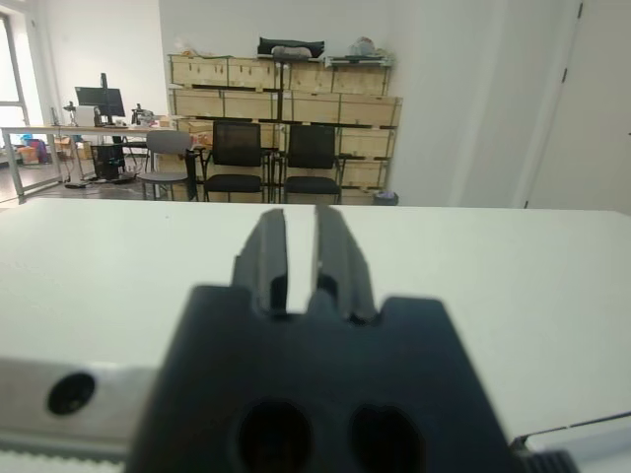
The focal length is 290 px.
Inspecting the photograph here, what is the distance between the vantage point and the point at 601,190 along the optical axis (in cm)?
159.7

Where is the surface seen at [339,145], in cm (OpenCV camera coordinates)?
(35.7, -79.8, 250.6)

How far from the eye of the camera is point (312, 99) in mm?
2409

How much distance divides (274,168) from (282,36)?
1.121 metres

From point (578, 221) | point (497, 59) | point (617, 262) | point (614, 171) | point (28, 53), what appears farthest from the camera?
point (28, 53)

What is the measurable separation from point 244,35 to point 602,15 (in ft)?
8.077

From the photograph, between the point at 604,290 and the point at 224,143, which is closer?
the point at 604,290

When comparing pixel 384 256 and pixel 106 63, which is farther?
pixel 106 63

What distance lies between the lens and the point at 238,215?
60.3 centimetres

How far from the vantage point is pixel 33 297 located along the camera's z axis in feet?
1.036

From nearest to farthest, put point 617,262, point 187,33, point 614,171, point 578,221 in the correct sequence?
point 617,262 < point 578,221 < point 614,171 < point 187,33

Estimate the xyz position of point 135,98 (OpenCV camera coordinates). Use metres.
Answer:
(-1.881, -1.618, 3.353)

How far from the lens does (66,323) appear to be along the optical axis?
27.7 cm

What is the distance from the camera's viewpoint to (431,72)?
7.307ft

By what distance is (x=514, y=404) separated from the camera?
0.210 m

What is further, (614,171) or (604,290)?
(614,171)

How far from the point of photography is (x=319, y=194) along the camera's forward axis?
2278mm

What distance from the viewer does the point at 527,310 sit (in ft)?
1.065

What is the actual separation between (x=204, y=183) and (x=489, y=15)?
92.63 inches

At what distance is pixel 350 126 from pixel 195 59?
137.6cm

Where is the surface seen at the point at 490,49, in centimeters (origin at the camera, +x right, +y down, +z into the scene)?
(135.5, -132.8, 202.3)

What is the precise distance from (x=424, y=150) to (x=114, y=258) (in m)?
2.491

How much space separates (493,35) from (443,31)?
340 millimetres
